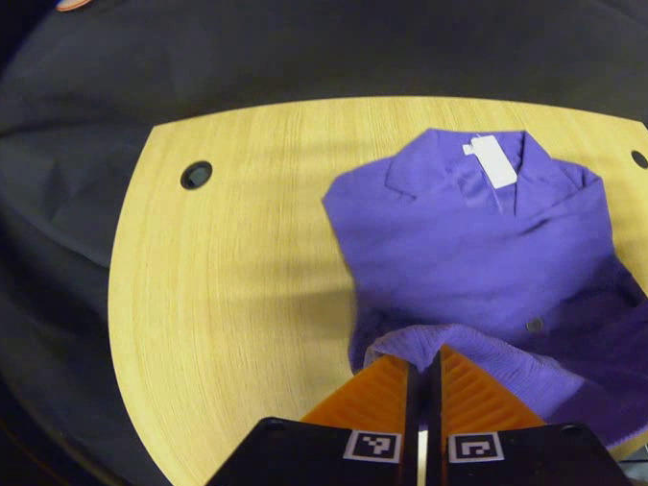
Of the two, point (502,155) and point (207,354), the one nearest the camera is point (207,354).
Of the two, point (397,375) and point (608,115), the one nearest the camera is point (397,375).
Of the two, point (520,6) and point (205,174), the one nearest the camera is point (520,6).
